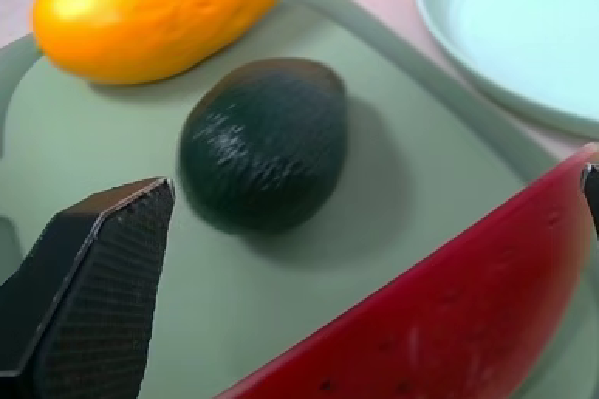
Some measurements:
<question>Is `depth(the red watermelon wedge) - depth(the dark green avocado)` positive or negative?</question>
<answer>negative</answer>
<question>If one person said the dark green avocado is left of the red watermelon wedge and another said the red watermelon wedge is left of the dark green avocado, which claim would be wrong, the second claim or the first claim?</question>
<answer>the second claim</answer>
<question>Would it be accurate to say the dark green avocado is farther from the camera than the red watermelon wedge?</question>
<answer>yes</answer>
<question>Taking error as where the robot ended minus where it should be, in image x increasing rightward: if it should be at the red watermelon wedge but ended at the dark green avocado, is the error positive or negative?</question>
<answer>negative</answer>
